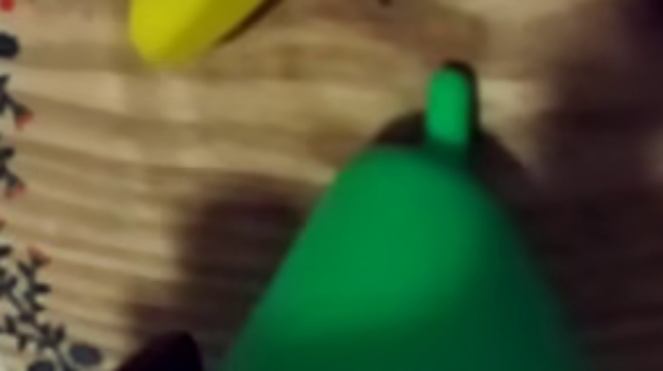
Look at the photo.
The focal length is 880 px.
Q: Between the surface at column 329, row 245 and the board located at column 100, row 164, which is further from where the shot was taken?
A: It would be the board located at column 100, row 164.
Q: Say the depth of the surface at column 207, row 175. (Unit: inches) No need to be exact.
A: 6in, roughly.
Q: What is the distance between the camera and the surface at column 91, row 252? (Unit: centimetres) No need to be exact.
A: It's 16cm away.
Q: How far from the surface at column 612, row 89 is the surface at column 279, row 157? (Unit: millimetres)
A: It's about 58mm.
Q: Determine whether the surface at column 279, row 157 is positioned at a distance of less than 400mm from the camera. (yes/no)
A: Yes
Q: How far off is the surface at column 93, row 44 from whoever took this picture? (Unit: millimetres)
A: I'd say 155mm.
